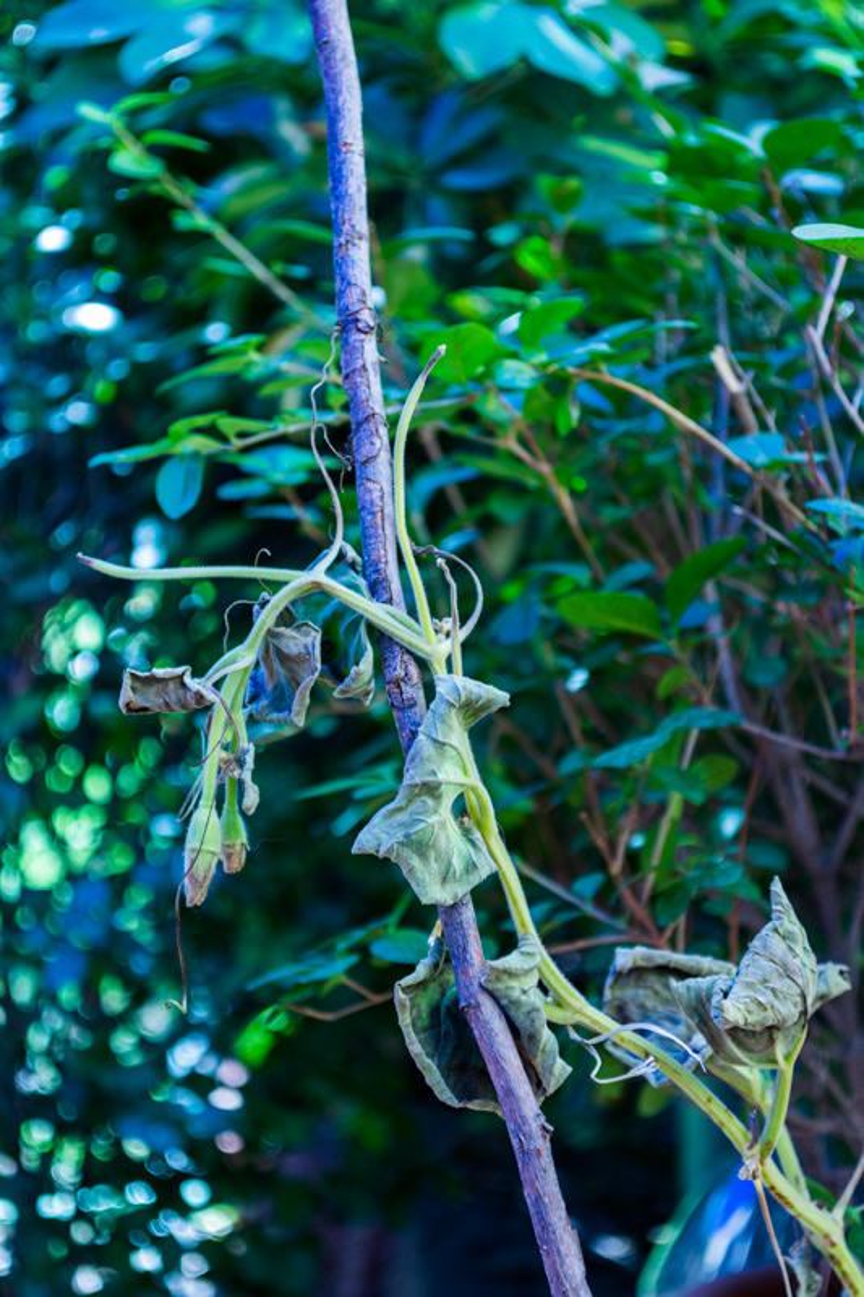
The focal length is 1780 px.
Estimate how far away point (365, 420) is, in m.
0.53
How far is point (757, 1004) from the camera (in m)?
0.50
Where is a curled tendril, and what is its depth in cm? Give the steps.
Location: (323, 467)
Edge pixels: (329, 565), (333, 331)
Size in the image = sqrt((333 - 329)^2 + (565 - 331)^2) = 234 px
Real size: about 6.6 cm
Depth = focal length * real size / size in the image = 1780 * 6.6 / 234 = 50.2 cm
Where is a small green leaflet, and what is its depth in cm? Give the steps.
Location: (665, 735)
Edge pixels: (592, 764), (736, 712)
Size in the image = sqrt((736 - 592)^2 + (764 - 712)^2) = 153 px
Real size: about 5.9 cm
Depth = focal length * real size / size in the image = 1780 * 5.9 / 153 = 68.6 cm
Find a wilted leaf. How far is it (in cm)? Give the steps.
Location: (433, 800)
Edge pixels: (423, 903), (457, 676)
Size in the image = sqrt((457 - 423)^2 + (903 - 676)^2) = 230 px
Real size: about 6.2 cm
Depth = focal length * real size / size in the image = 1780 * 6.2 / 230 = 48.0 cm
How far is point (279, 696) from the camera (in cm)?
52.9
